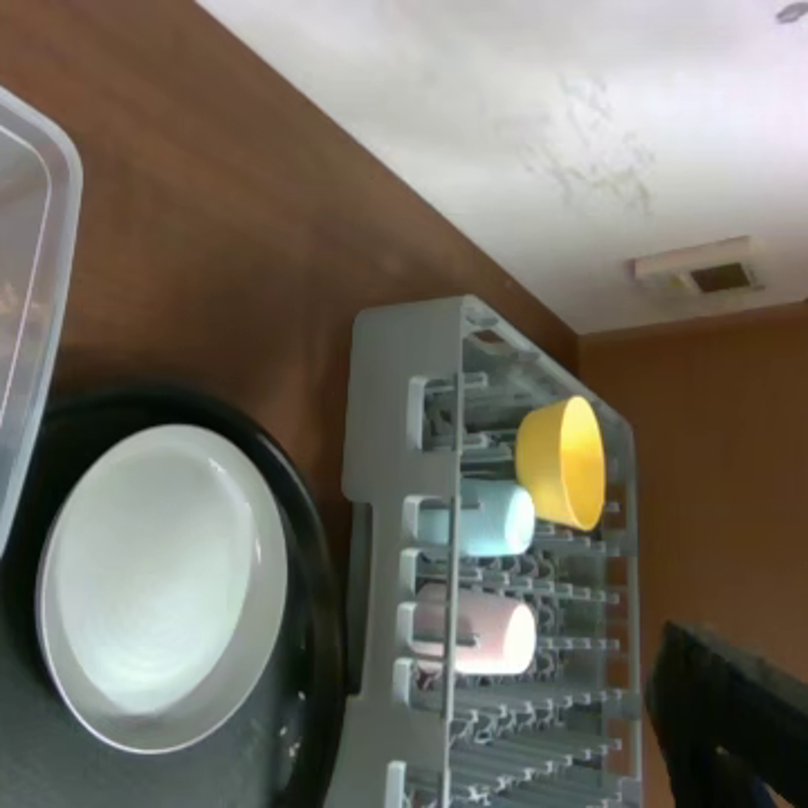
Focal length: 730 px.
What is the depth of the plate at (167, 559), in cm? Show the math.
Actual span ≈ 18.5 cm
Opposite edges: (136, 750), (186, 428)
Span in pixels = √((186 - 136)² + (750 - 428)²) = 326 px
Depth = focal length × actual span / span in pixels = 730 × 18.5 / 326 = 41.4 cm
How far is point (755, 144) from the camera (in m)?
0.640
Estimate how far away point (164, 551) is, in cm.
44.9
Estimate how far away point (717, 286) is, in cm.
89.4
